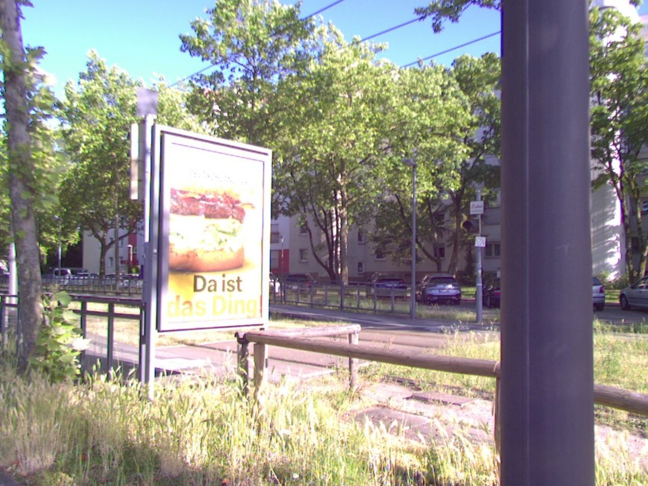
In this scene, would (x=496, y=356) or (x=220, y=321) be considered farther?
(x=496, y=356)

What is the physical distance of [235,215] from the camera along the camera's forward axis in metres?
6.02

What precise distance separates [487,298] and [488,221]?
74.7 feet

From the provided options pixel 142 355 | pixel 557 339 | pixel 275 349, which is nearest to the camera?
pixel 142 355

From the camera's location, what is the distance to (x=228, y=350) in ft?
32.6

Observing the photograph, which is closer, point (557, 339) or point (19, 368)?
point (19, 368)

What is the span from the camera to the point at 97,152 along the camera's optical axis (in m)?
29.0

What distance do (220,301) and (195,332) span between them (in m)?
0.40

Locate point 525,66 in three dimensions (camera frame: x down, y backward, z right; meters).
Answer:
(-0.62, -2.01, 0.73)

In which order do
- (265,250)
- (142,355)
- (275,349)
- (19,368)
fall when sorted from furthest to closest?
(275,349) → (142,355) → (19,368) → (265,250)

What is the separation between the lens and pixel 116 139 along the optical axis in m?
29.2

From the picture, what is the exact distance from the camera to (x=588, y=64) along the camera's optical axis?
1.99 m

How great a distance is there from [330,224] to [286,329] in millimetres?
40603

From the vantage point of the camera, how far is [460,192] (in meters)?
37.2

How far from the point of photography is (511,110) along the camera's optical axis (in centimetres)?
211

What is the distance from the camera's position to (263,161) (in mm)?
6331

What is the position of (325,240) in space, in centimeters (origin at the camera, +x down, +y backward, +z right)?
(-19, -5147, 16)

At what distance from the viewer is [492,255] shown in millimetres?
45827

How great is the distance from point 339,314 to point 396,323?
8.99 feet

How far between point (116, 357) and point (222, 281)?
4.06 m

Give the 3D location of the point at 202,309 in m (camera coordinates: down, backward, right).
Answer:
(0.66, -5.67, -1.23)

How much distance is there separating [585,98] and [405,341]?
9846 millimetres
